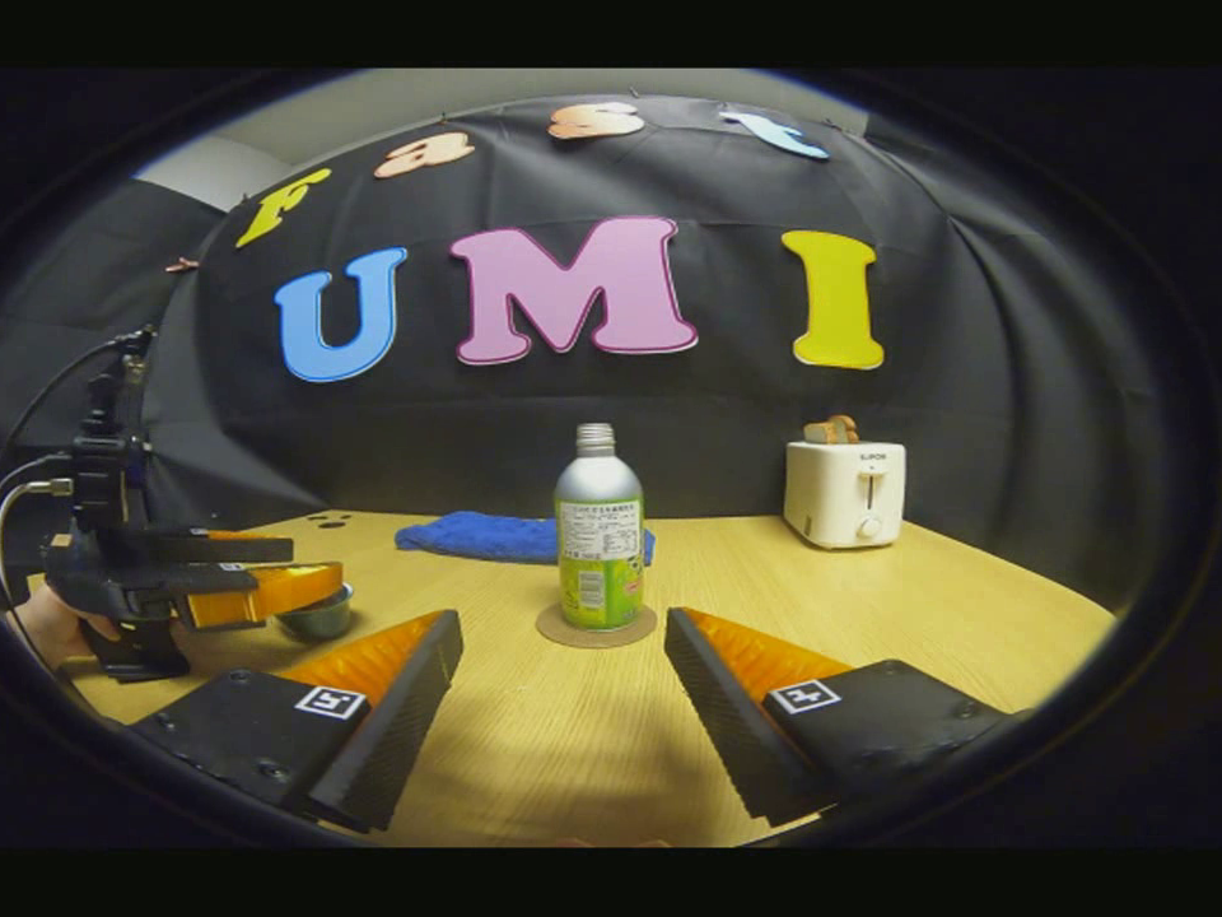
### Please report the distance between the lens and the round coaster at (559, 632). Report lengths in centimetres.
approx. 29 cm

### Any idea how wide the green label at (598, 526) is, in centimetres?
approx. 6 cm

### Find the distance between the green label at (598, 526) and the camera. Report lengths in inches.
approx. 10 in

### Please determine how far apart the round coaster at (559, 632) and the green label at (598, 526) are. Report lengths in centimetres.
approx. 11 cm

